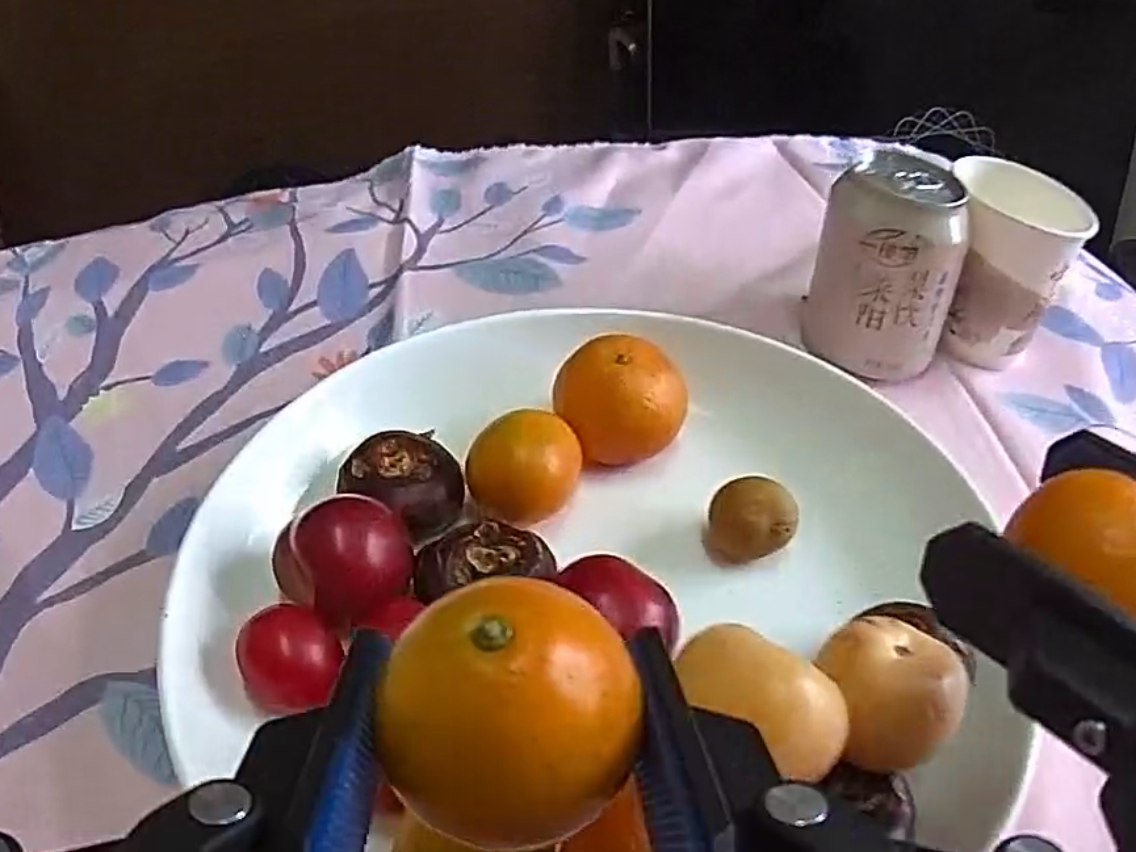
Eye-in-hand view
Q1. I want to know how far the small brown kiwi at (750, 519) is from the white plate at (859, 431). In inches, please.
A1. 2.5 inches

Q2. need width of the small brown kiwi at (750, 519)
In inches, please.
A2. 1.2 inches

